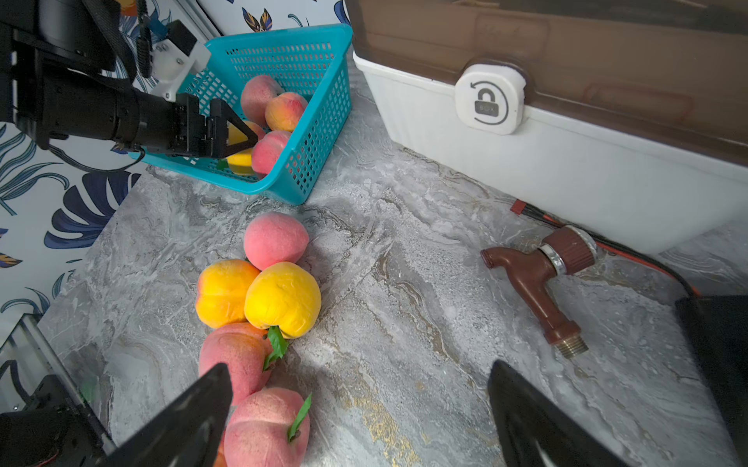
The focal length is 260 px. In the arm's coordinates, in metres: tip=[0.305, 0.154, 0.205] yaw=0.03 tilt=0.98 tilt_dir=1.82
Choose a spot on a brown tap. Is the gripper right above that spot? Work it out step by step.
Brown tap: at (538, 279)
Going straight down, the gripper lands at: (423, 377)
Offset right in the image ≈ 0.114 m
Offset up in the image ≈ 0.075 m
Image right, in the arm's axes = (cos(yaw), sin(yaw)) = (cos(0.03), sin(0.03)) = (1.000, 0.030)
Image up, in the arm's axes = (-sin(yaw), cos(yaw)) = (-0.030, 1.000)
Move = offset right × image right + offset up × image up = 0.114 × (1.000, 0.030) + 0.075 × (-0.030, 1.000) = (0.112, 0.078) m
New position = tip + move = (0.305, 0.154) + (0.112, 0.078) = (0.417, 0.232) m
Distance to move = √(0.112² + 0.078²) = 0.136 m
Lined up (within 0.02 m)? 0.136 ≥ 0.02, so no
